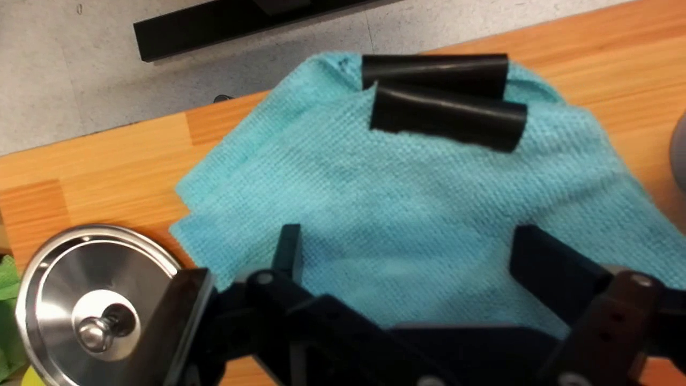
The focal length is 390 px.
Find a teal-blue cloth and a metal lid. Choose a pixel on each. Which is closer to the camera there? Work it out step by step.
Teal-blue cloth: at (408, 202), depth ≈ 15.5 cm
Metal lid: at (98, 274), depth ≈ 19.1 cm
Compare the depths: 15.5 < 19.1
Closer: teal-blue cloth
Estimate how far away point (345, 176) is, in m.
0.156
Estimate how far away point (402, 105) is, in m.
0.143
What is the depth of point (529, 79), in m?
0.142
